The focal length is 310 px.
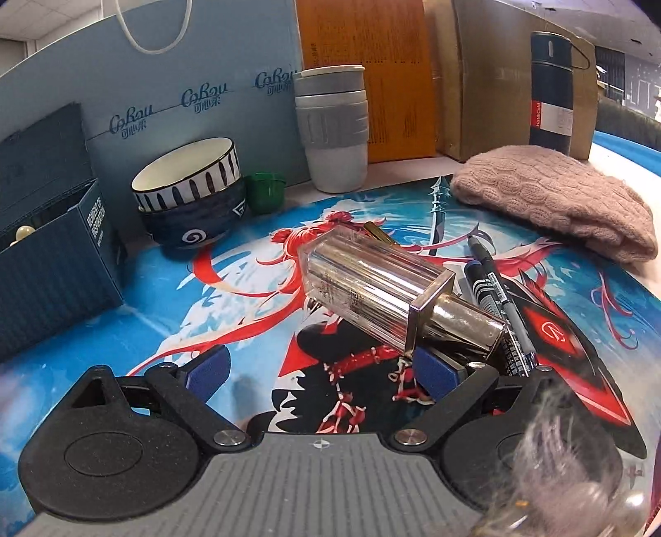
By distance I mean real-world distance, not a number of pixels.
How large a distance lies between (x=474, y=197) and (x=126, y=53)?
0.401 metres

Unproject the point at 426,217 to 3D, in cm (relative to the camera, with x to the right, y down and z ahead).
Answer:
(10.2, -5.5, 28.0)

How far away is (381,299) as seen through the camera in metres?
0.152

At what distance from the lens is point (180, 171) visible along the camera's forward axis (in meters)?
0.270

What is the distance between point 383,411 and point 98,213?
0.280 metres

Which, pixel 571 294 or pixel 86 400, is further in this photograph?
pixel 571 294

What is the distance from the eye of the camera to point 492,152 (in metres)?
0.298

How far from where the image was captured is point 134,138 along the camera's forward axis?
270 millimetres

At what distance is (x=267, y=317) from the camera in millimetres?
198

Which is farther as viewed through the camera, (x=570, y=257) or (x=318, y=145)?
(x=318, y=145)

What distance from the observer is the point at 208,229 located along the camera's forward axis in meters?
0.260

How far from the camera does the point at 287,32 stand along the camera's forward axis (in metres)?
0.278

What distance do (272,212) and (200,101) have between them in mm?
153

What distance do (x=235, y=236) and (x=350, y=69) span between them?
207 millimetres

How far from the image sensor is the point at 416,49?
347 mm

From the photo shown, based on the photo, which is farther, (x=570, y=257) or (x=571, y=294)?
(x=570, y=257)

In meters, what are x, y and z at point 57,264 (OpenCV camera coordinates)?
(-0.206, -0.008, 0.177)

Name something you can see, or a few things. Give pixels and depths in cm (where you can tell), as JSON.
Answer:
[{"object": "small green cup", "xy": [265, 190], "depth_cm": 30.5}, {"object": "clear ribbed perfume bottle", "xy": [368, 285]}, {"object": "grey tumbler", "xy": [333, 128], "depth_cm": 29.9}, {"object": "dark thermos", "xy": [552, 87], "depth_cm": 25.8}, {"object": "pink knitted hat", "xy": [558, 198], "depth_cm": 21.2}, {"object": "anime desk mat", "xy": [256, 326], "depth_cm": 19.1}]
